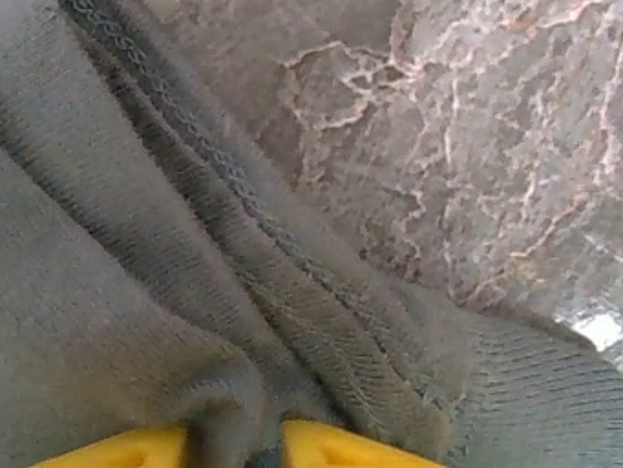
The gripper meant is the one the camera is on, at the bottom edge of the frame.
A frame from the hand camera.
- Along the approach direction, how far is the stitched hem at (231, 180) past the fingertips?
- 0.008m
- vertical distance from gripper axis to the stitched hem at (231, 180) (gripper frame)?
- up: 0.036m
